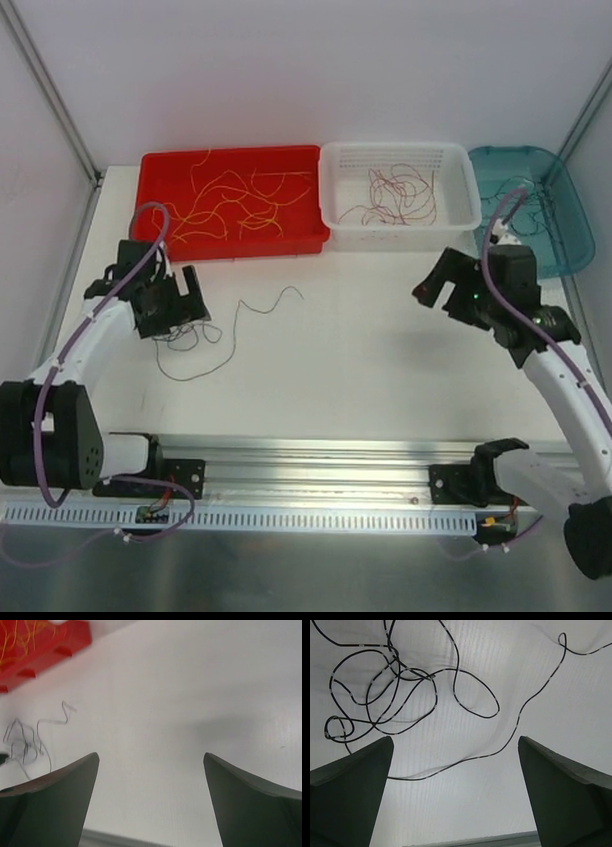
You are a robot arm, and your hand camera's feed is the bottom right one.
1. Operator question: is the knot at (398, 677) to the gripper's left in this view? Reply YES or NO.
YES
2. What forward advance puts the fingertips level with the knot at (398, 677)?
approx. 2.6 inches
